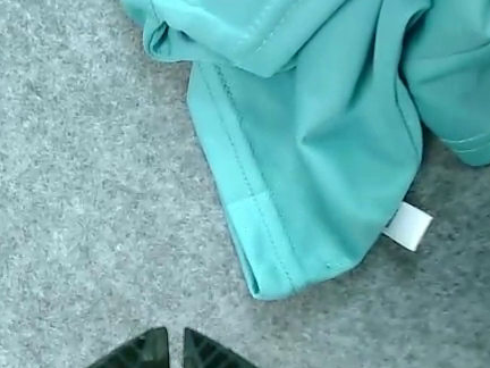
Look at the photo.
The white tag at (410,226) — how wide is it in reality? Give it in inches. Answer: 0.5 inches
